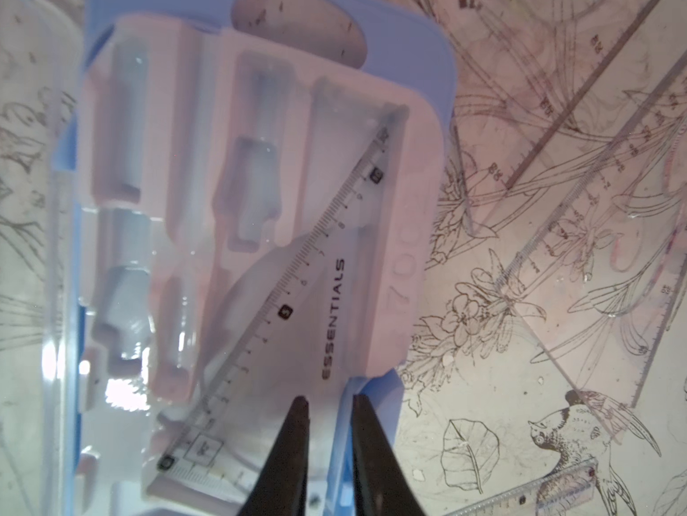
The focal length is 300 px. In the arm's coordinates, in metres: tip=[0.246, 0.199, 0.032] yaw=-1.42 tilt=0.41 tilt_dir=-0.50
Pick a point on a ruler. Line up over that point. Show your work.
Ruler: at (565, 488)
Where the gripper would land: (326, 398)
Error right in the picture ≈ 0.149 m
Error up in the picture ≈ -0.095 m
Picture right, in the arm's axes = (cos(yaw), sin(yaw)) = (cos(-1.42), sin(-1.42)) = (0.150, -0.989)
Picture up, in the arm's axes = (-sin(yaw), cos(yaw)) = (0.989, 0.150)
Move = error right × picture right + error up × picture up = 0.149 × (0.150, -0.989) + (-0.095) × (0.989, 0.150) = (-0.072, -0.162) m
Goal = tip + move = (0.246, 0.199) + (-0.072, -0.162) = (0.174, 0.037) m
Distance to move = √((-0.072)² + (-0.162)²) = 0.177 m
Already lined up (within 0.02 m)? 0.177 ≥ 0.02, so no
